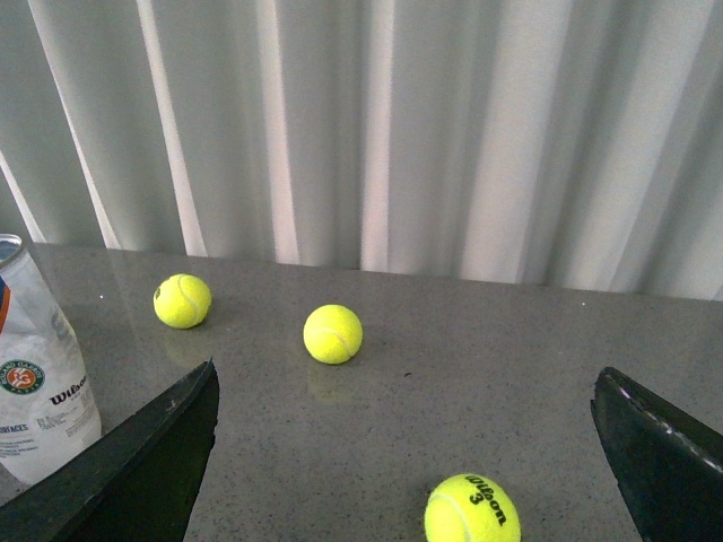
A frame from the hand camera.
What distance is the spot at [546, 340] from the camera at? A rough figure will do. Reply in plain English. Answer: About 578 millimeters from the camera.
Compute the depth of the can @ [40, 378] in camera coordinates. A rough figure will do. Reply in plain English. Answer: 319 millimeters or so.
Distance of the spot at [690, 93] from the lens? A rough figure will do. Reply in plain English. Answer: I'd say 533 millimeters.
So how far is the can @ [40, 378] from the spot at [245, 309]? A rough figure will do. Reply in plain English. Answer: Looks like 314 millimeters.
